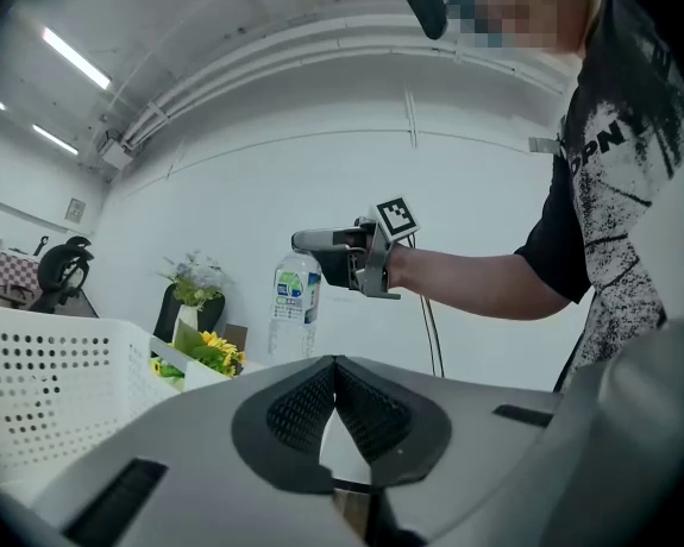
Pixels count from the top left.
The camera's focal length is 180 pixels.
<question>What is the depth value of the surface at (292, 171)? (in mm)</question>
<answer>1046</answer>
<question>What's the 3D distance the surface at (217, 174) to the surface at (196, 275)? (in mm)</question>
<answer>1353</answer>
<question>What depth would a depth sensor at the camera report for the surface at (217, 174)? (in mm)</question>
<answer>1191</answer>
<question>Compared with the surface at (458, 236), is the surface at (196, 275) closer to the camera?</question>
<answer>Yes</answer>
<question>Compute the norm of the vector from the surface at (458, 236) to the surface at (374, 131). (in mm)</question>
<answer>863</answer>
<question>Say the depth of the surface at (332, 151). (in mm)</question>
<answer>1021</answer>
